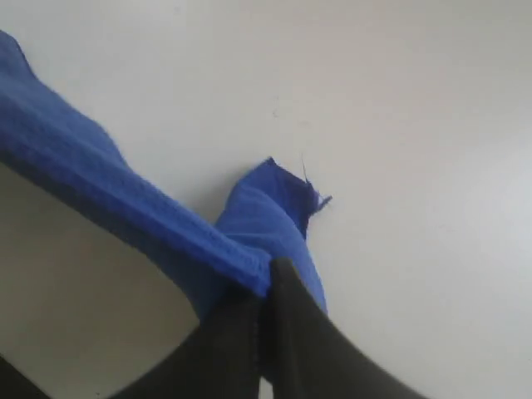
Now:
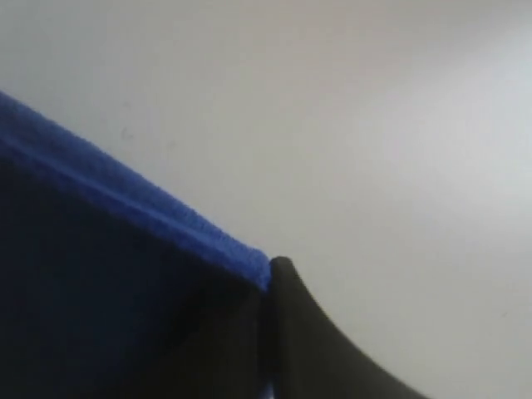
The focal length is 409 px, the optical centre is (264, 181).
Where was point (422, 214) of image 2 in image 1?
[496, 185]
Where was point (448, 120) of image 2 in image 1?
[519, 116]
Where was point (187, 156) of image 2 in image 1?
[313, 125]
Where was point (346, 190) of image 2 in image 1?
[429, 160]
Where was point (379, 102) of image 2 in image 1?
[458, 99]
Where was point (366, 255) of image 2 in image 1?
[445, 209]
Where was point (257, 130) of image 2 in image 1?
[362, 112]
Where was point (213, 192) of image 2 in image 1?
[329, 150]
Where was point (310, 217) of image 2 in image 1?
[400, 175]
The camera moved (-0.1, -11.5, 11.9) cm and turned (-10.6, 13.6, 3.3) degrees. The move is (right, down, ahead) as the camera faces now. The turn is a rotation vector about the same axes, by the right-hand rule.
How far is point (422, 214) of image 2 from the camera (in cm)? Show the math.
Same point in image 1: (496, 185)
Lens distortion: small
Corrected for the turn = (496, 185) rotated by (10.6, -13.6, -3.3) degrees = (381, 102)
Disparity in y = 102 - 214 = -112 px
Pixels from centre = 102 - 181 = -79 px
Depth = (focal length * move down - pixels from centre * move ahead) / disparity = (409 * (-11.5) - (-79) * 11.9) / (-112) = (-4703.5 - (-940.1)) / (-112) = -3763.4 / (-112) = 33.6 cm
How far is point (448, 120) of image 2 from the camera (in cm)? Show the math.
Same point in image 1: (519, 116)
Lens distortion: small
Corrected for the turn = (519, 116) rotated by (10.6, -13.6, -3.3) degrees = (402, 35)
Disparity in y = 35 - 120 = -85 px
Pixels from centre = 35 - 181 = -146 px
Depth = (focal length * move down - pixels from centre * move ahead) / disparity = (409 * (-11.5) - (-146) * 11.9) / (-85) = (-4703.5 - (-1737.4)) / (-85) = -2966.1 / (-85) = 34.9 cm
